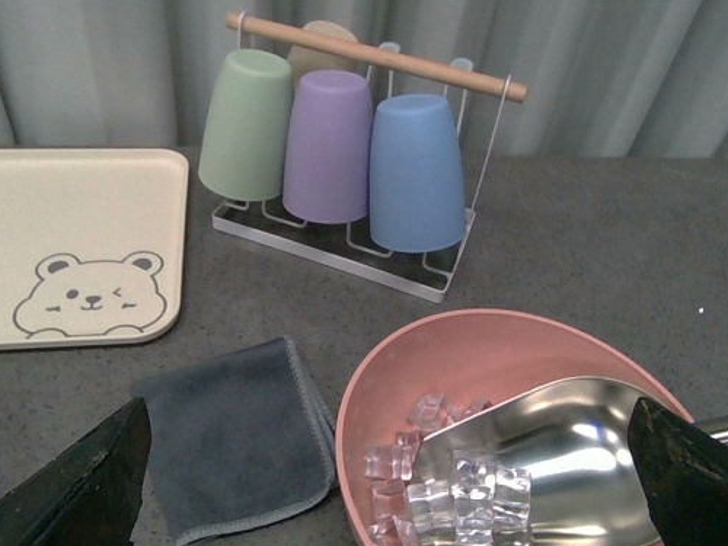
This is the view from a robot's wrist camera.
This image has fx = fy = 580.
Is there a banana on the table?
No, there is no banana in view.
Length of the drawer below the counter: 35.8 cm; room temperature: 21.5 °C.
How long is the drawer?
35.8 cm
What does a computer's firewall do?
Filters network traffic
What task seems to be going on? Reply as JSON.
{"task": "scooping clear ice-like cubes from a pink bowl with a metal scoop"}
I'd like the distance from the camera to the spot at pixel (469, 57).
About 0.664 m
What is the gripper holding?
The gripper's jaws are wide apart and don't appear to be holding anything.
